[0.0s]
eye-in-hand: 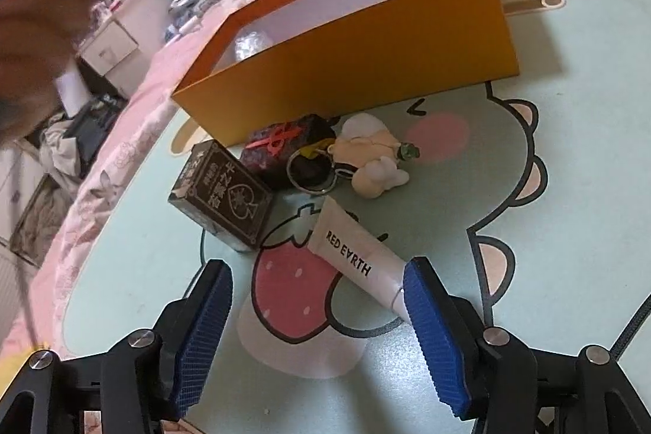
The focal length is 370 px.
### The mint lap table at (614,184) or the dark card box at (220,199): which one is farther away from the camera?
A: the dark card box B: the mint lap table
A

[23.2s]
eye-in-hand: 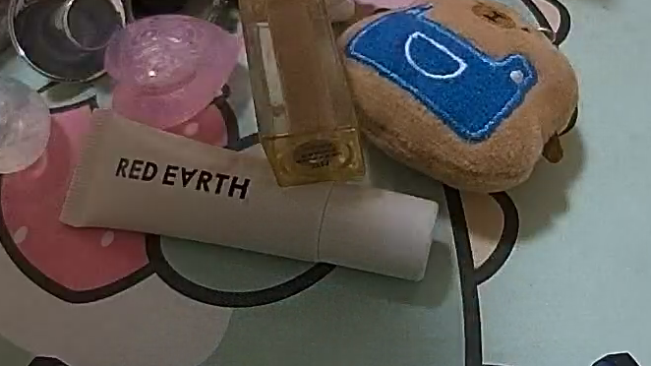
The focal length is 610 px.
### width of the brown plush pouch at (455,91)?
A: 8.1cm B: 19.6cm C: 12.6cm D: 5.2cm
D

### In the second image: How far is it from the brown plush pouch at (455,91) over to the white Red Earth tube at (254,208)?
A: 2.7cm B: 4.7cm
B

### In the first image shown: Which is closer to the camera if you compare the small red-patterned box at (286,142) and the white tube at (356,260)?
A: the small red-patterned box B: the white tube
B

